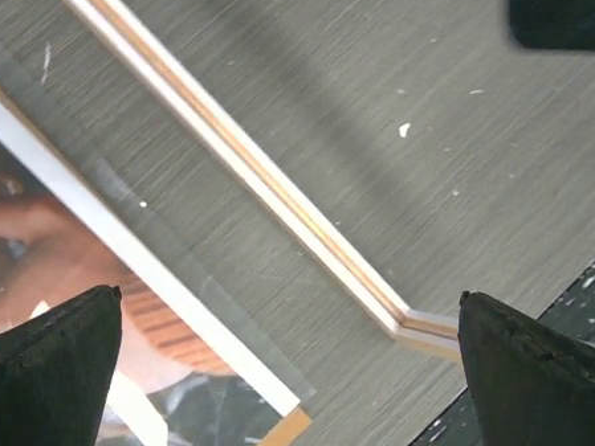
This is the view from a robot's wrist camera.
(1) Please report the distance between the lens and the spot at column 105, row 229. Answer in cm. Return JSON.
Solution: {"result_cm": 36.4}
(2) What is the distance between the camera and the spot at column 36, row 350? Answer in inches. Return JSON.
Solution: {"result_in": 3.9}
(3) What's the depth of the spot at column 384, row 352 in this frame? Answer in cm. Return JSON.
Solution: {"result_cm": 42.9}
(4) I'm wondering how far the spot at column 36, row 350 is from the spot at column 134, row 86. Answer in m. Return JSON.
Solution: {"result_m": 0.290}
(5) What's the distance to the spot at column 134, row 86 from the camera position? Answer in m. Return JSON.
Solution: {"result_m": 0.362}
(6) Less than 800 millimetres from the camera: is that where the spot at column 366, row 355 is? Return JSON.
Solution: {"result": true}
